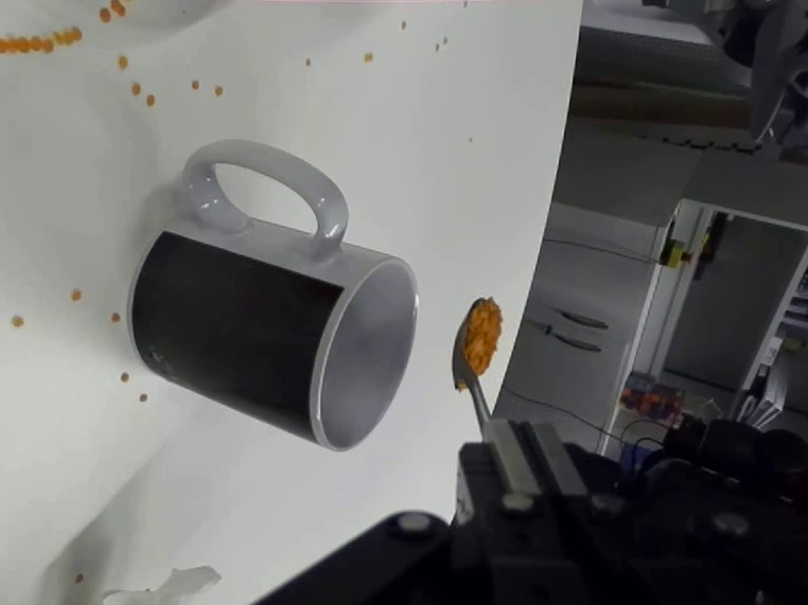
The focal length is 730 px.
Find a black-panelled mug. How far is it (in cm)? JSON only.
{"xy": [233, 328], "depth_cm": 28.6}
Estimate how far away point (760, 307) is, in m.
2.52
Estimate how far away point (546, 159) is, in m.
0.81
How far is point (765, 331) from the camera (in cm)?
249.0
